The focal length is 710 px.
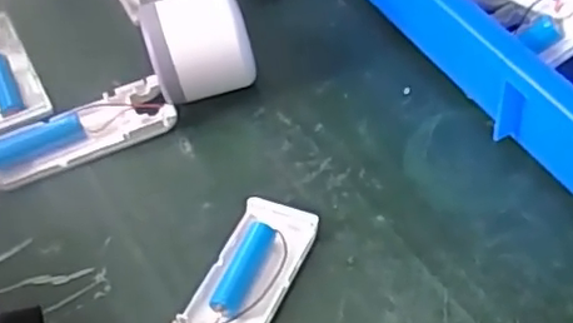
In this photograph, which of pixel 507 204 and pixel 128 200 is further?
pixel 128 200

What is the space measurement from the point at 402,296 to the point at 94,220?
0.168 meters

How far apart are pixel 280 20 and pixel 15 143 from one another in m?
0.180

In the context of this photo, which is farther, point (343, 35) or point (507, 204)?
point (343, 35)

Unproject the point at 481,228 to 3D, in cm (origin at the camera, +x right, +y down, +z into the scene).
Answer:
(10.1, 3.5, 35.7)

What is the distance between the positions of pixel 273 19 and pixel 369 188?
16.4cm

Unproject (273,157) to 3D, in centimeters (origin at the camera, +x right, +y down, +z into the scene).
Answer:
(-0.7, -0.2, 40.8)

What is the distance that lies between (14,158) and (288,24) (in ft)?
0.608

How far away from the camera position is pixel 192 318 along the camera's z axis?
0.345 metres

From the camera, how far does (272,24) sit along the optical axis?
49.0 centimetres

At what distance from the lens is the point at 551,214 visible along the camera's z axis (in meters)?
0.356

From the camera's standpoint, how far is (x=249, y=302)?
34.3 cm

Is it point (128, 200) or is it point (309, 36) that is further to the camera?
point (309, 36)

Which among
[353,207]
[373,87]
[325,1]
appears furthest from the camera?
[325,1]

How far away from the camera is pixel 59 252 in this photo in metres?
0.384

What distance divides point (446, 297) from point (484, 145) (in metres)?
0.100

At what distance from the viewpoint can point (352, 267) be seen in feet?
1.158

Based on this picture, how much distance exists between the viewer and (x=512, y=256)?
34.4 centimetres

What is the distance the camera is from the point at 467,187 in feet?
1.236

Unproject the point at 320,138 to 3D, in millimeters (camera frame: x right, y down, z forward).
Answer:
(20, -13, 412)

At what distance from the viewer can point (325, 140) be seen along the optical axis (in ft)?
1.348

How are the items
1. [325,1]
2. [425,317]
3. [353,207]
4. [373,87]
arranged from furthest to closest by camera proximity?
1. [325,1]
2. [373,87]
3. [353,207]
4. [425,317]
